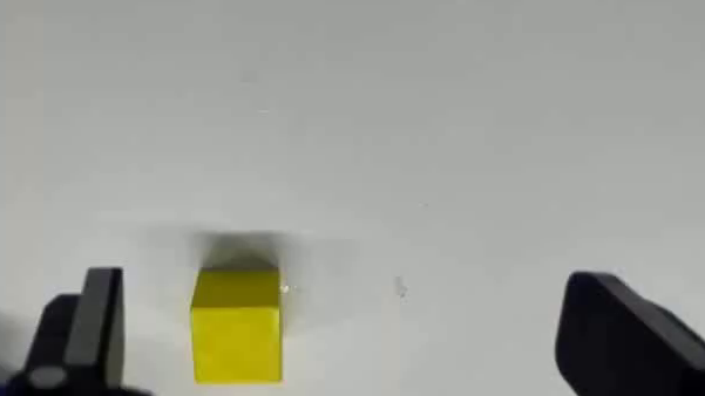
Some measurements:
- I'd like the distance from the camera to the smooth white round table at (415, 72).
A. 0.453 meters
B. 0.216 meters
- A
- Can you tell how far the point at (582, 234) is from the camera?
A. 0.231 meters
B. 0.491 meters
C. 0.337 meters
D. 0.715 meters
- B
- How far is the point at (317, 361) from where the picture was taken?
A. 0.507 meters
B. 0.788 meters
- A
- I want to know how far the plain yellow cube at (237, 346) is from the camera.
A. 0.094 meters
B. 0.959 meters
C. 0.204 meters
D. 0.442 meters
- D
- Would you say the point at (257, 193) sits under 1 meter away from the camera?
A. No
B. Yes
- B
